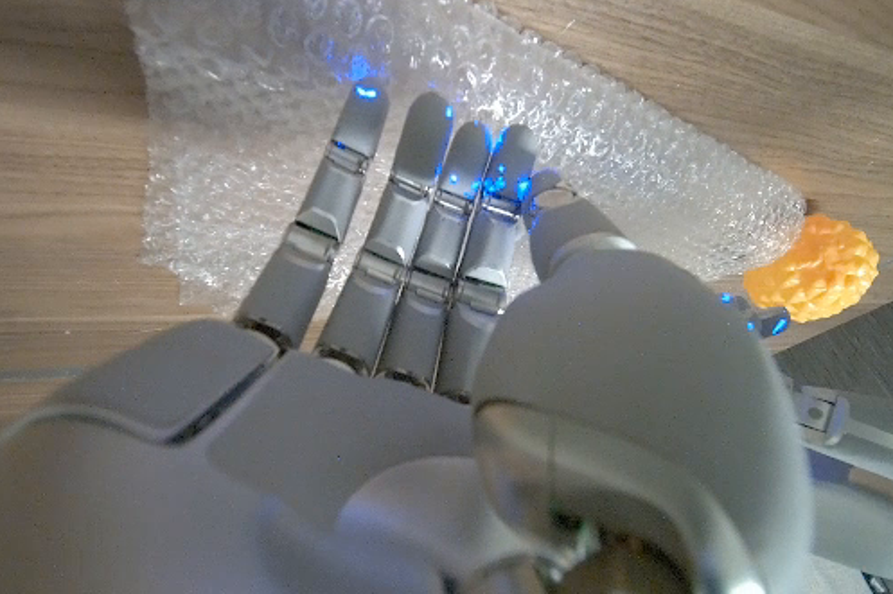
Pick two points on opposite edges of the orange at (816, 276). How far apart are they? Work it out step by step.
Real size: about 6.7 cm
Edge pixels: (791, 248), (845, 308)
Apparent size = sqrt((845 - 791)^2 + (308 - 248)^2) = 81 px
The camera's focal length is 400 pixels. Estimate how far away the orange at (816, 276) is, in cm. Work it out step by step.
Distance = focal length * real size / apparent size = 400 * 6.7 / 81 = 33.1 cm
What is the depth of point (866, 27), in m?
0.219
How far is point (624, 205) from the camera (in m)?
0.264
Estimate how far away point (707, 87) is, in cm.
23.0
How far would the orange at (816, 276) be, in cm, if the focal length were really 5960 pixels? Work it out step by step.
Distance = focal length * real size / apparent size = 5960 * 6.7 / 81 = 493.0 cm
